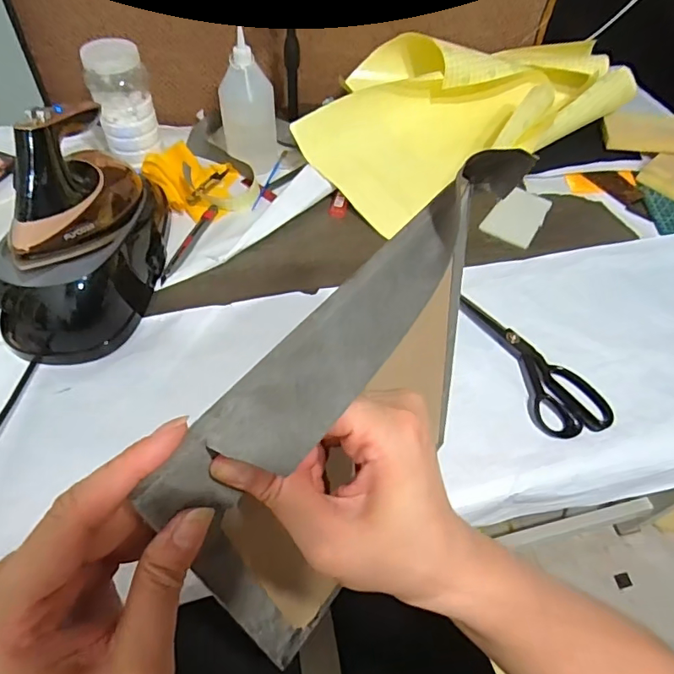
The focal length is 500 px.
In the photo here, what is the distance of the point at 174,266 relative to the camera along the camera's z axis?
65.6cm

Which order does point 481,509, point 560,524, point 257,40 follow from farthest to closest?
point 560,524
point 257,40
point 481,509

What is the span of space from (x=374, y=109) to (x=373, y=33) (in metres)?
0.159

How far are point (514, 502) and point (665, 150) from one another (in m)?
0.670

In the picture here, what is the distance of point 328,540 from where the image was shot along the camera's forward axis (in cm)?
20.4

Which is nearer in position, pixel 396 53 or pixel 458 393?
pixel 458 393

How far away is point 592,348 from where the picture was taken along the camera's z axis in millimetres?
599

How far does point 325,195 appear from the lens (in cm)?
73.0

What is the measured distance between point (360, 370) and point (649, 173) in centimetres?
81.8

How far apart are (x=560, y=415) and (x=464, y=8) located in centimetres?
69.2

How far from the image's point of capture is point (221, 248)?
668 millimetres

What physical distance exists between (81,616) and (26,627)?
4.6cm

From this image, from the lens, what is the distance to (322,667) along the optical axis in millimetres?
538

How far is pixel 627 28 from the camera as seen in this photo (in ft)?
3.713

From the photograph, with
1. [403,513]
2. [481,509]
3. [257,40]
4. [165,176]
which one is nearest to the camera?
[403,513]

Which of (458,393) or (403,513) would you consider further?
(458,393)

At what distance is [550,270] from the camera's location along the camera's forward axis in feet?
2.239

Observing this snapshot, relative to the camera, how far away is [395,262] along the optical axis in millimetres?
259

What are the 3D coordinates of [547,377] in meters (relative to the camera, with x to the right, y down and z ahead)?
(0.234, 0.046, 0.560)

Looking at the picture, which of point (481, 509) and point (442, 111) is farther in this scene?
point (442, 111)

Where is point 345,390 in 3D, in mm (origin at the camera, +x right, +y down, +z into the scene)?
(4, 22, 210)

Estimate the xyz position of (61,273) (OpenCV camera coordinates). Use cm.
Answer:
(-28.8, -6.7, 52.6)

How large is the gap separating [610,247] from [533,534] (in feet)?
2.279
